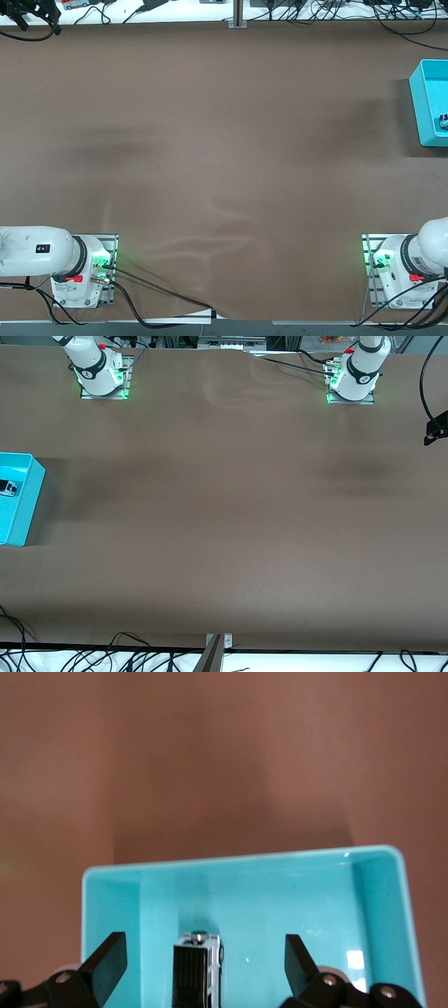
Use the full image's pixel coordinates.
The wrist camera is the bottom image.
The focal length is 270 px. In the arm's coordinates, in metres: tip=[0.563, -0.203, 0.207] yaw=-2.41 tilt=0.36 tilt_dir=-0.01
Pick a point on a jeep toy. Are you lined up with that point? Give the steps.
Jeep toy: pixel (198, 971)
Where the gripper would land: (257, 903)
Offset right in the image ≈ -0.059 m
Offset up in the image ≈ -0.068 m
Image right, in the arm's axes = (cos(yaw), sin(yaw)) = (cos(-2.41), sin(-2.41)) = (-0.744, -0.668)
Image up, in the arm's axes = (-sin(yaw), cos(yaw)) = (0.668, -0.744)
Move = offset right × image right + offset up × image up = -0.059 × (-0.744, -0.668) + (-0.068) × (0.668, -0.744) = (-0.002, 0.090) m
Target = tip + move = (0.563, -0.203) + (-0.002, 0.090) = (0.561, -0.113) m
Distance to move = √((-0.002)² + 0.090²) = 0.090 m
Lined up (within 0.02 m)? 0.090 ≥ 0.02, so no
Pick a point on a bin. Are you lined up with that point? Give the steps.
Bin: pixel (245, 864)
Where the gripper would land: (257, 903)
Offset right in the image ≈ 0.000 m
Offset up in the image ≈ 0.050 m
Image right, in the arm's axes = (cos(yaw), sin(yaw)) = (cos(-2.41), sin(-2.41)) = (-0.744, -0.668)
Image up, in the arm's axes = (-sin(yaw), cos(yaw)) = (0.668, -0.744)
Move = offset right × image right + offset up × image up = 0.000 × (-0.744, -0.668) + 0.050 × (0.668, -0.744) = (0.033, -0.037) m
Target = tip + move = (0.563, -0.203) + (0.033, -0.037) = (0.596, -0.240) m
Distance to move = √(0.033² + (-0.037)²) = 0.050 m
Lined up (within 0.02 m)? 0.050 ≥ 0.02, so no
